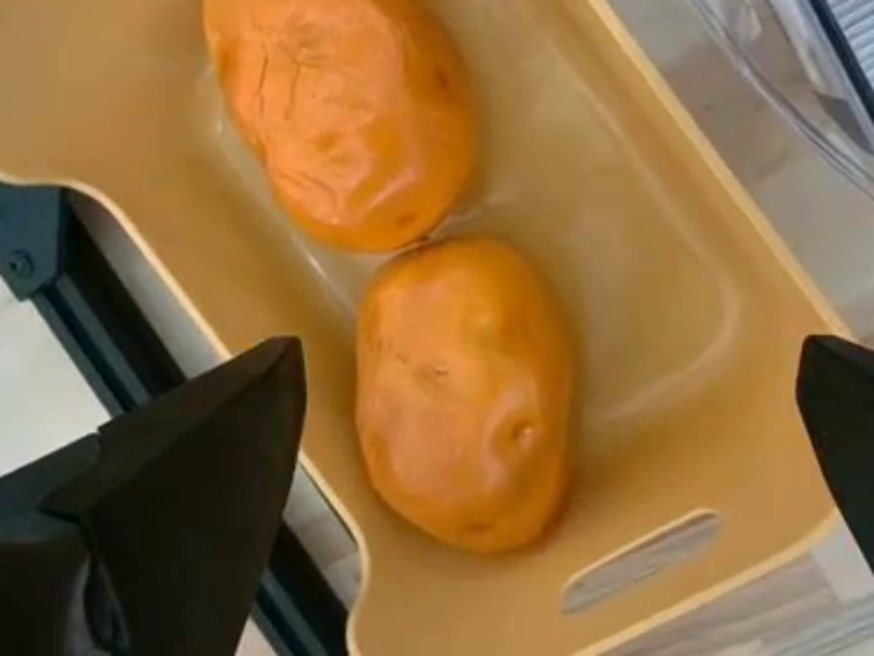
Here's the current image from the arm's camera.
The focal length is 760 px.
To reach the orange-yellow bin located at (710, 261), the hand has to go right.
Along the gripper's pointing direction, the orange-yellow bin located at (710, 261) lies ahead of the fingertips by 0.115m.
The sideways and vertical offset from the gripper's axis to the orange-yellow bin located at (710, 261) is 0.057m to the right and 0.027m down.
